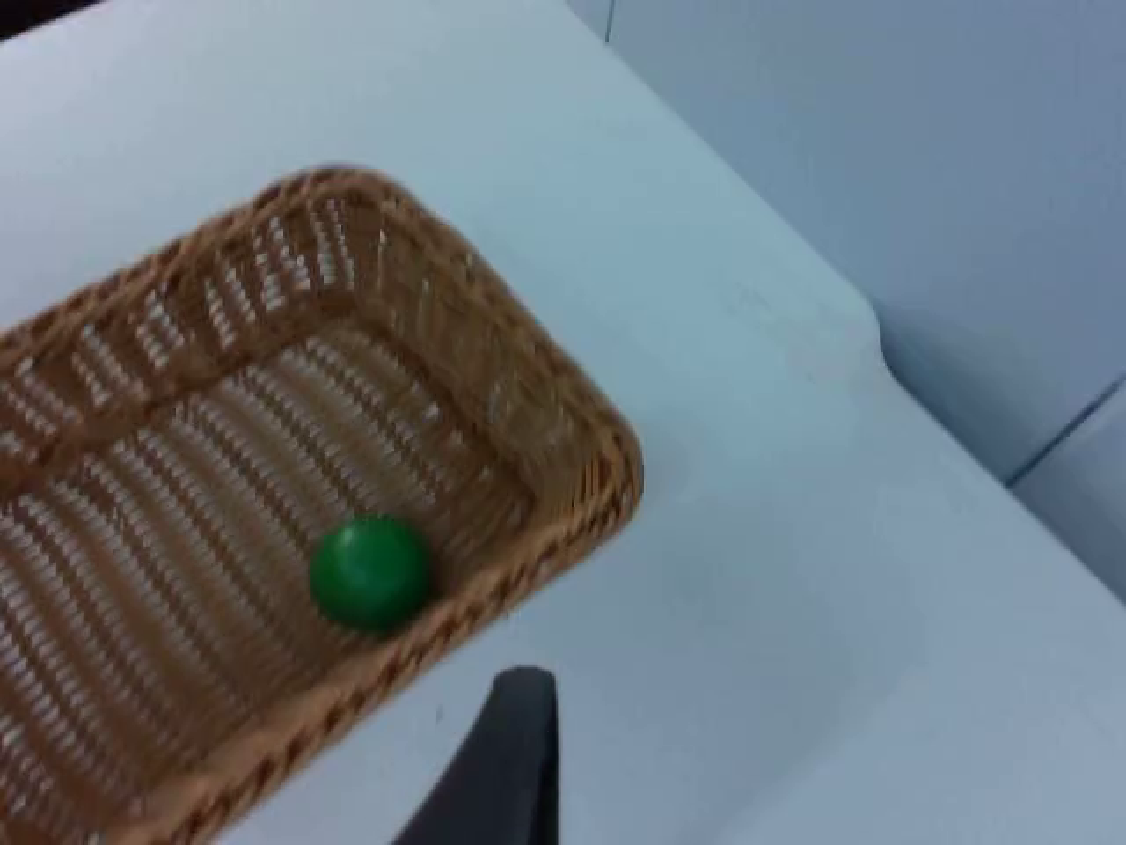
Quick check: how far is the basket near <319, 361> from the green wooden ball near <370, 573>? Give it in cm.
Around 15.7 centimeters.

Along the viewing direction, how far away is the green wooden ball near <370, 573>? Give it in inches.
It's 20.1 inches away.

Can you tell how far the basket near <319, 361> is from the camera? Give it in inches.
The depth is 24.1 inches.

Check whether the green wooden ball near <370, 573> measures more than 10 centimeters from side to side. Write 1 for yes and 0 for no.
0

